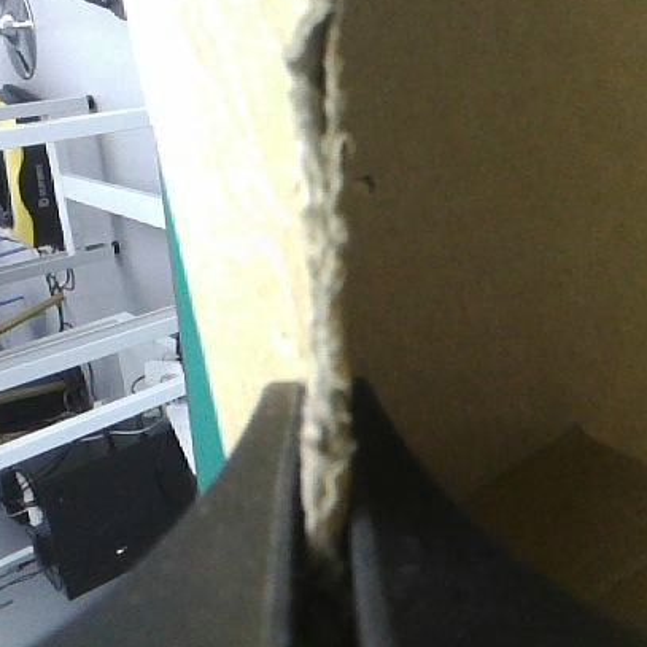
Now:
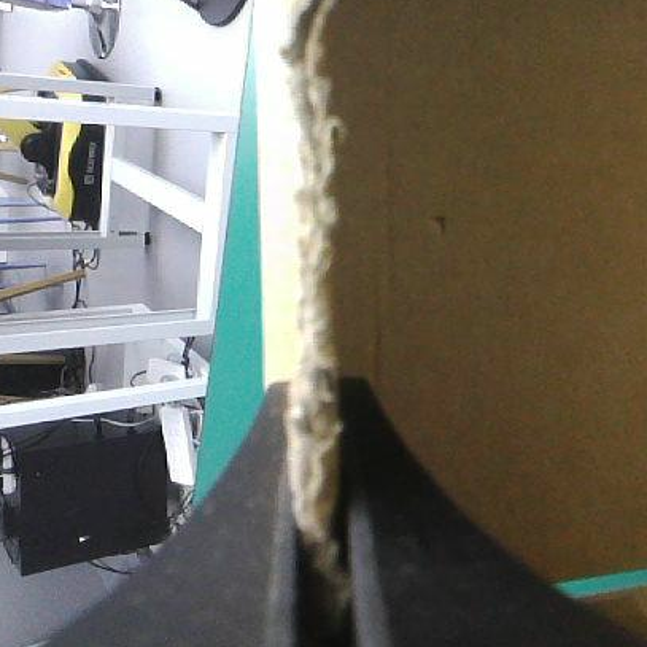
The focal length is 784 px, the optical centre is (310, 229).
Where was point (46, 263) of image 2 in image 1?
[23, 294]
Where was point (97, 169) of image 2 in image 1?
[49, 190]
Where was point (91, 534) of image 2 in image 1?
[127, 545]
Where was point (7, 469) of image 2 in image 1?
[29, 502]
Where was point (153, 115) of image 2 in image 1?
[90, 122]
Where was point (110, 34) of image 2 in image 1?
[29, 52]
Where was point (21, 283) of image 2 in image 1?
[3, 320]
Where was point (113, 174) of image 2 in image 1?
[66, 191]
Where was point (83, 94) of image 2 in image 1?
[16, 118]
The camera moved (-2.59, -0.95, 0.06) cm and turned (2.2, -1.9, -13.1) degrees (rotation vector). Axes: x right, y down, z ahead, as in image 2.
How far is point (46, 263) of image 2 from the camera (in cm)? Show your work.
In image 1: (23, 294)
Lens distortion: small
With the camera's turn undone = (23, 294) rotated by (-2.2, 1.9, 13.1) degrees = (41, 260)
Parallax in x = 41 − 46 = -5 px, too small to triangulate
Depth by eye ≈ 371.7 cm
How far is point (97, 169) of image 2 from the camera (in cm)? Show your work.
In image 1: (49, 190)
Lens distortion: small
With the camera's turn undone = (49, 190) rotated by (-2.2, 1.9, 13.1) degrees = (90, 166)
Parallax in x = 90 − 97 = -7 px, too small to triangulate
Depth by eye ≈ 327.9 cm
